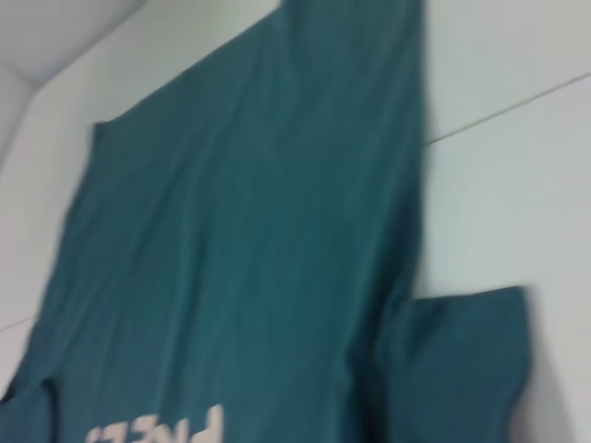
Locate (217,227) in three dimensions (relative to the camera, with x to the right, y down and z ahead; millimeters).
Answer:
(-79, 3, 530)

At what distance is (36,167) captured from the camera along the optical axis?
0.959 metres

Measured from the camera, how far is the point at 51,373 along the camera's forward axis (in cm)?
58.5

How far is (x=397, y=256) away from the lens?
0.372 meters

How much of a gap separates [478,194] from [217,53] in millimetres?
463

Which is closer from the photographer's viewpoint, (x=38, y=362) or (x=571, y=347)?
(x=571, y=347)

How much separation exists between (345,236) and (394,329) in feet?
0.303

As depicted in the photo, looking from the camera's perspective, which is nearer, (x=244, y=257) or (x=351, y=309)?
(x=351, y=309)

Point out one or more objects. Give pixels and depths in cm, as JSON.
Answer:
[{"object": "shirt", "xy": [248, 250], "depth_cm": 48.1}]

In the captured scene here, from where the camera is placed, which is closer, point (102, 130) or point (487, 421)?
point (487, 421)

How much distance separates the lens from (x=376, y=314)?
1.176 ft

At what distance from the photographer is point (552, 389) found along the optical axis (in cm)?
27.7

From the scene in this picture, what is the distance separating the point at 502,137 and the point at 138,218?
41.9cm

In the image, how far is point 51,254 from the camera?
74.5cm

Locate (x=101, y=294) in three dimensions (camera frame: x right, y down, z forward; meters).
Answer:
(-0.214, 0.076, 0.605)

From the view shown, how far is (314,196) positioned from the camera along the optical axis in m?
0.463

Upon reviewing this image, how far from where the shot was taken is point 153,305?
0.534m

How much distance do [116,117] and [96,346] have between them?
0.399 meters
